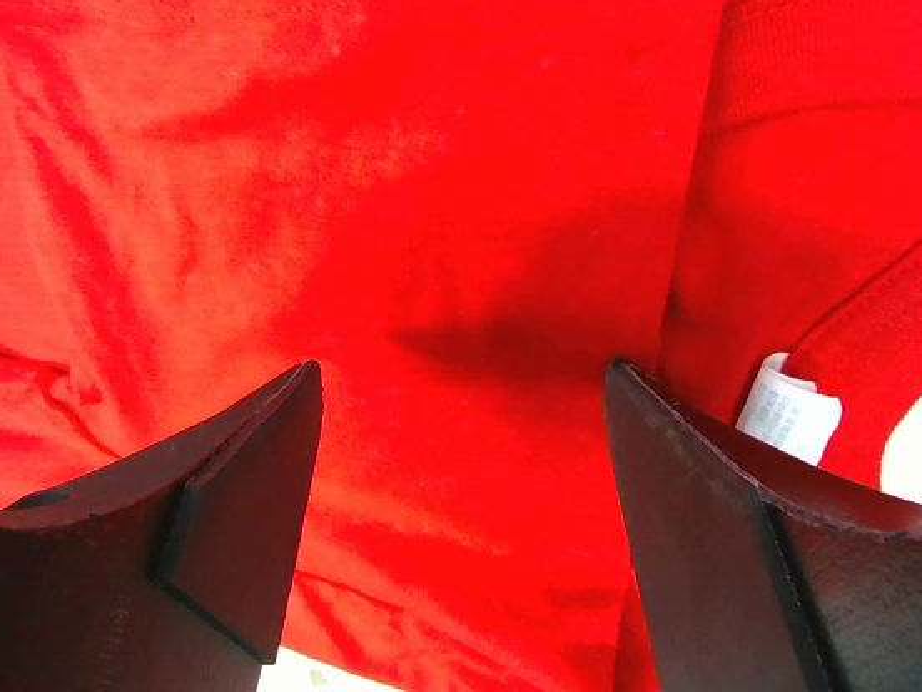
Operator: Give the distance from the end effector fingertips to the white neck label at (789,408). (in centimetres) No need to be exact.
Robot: 7 centimetres
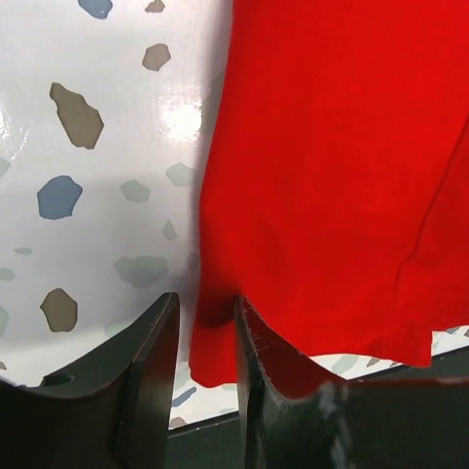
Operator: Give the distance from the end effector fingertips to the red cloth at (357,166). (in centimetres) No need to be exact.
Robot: 8 centimetres
